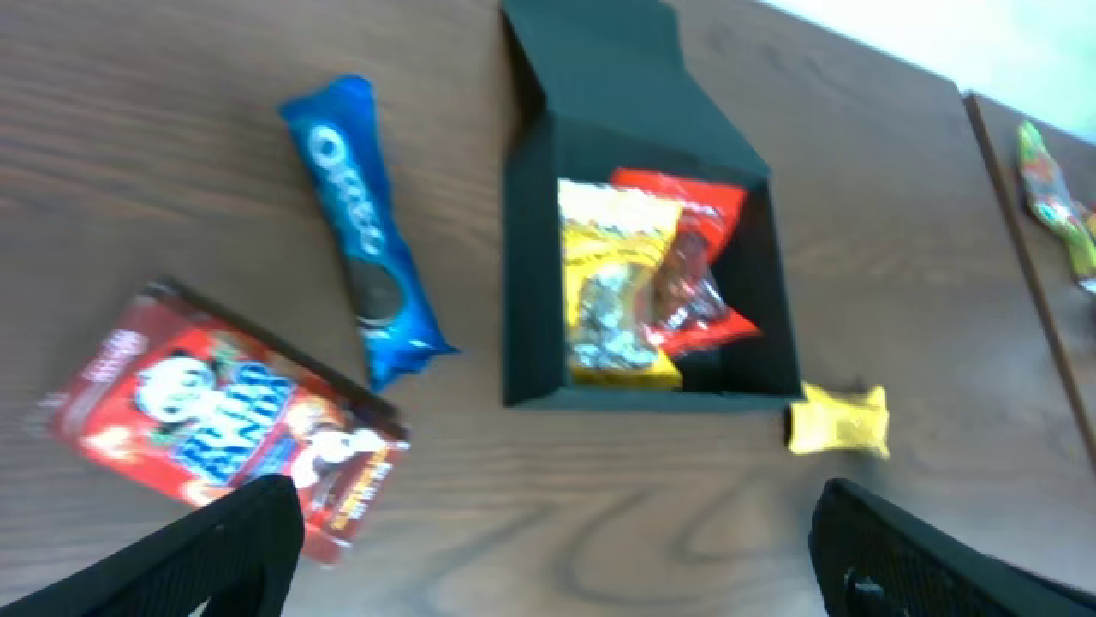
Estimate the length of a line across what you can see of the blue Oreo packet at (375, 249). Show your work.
Actual span ≈ 17.7 cm
Edge pixels: (322, 88), (416, 373)
Apparent span = √((416 - 322)² + (373 - 88)²) = 300 px
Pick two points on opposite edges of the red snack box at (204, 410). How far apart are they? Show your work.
Actual span ≈ 13.7 cm
Edge pixels: (98, 349), (368, 505)
Apparent span = √((368 - 98)² + (505 - 349)²) = 312 px
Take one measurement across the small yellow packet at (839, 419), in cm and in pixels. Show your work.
Actual span ≈ 4.9 cm
Edge pixels: (838, 449), (840, 393)
Apparent span = √((840 - 838)² + (449 - 393)²) = 56 px
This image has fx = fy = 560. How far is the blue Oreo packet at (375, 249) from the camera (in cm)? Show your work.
Distance from the camera = focal length · actual span / apparent span = 560 · 17.7 / 300 = 33.0 cm
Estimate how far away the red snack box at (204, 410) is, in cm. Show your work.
Distance from the camera = focal length · actual span / apparent span = 560 · 13.7 / 312 = 24.6 cm
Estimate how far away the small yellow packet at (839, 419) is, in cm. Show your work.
Distance from the camera = focal length · actual span / apparent span = 560 · 4.9 / 56 = 49.0 cm
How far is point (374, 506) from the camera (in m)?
0.311
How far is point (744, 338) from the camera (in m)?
0.438
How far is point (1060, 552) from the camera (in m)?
0.643
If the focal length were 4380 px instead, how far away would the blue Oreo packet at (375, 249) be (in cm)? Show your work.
Distance from the camera = focal length · actual span / apparent span = 4380 · 17.7 / 300 = 258.4 cm
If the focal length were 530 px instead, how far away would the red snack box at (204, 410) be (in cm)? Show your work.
Distance from the camera = focal length · actual span / apparent span = 530 · 13.7 / 312 = 23.3 cm
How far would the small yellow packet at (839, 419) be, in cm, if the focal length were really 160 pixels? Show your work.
Distance from the camera = focal length · actual span / apparent span = 160 · 4.9 / 56 = 14.0 cm
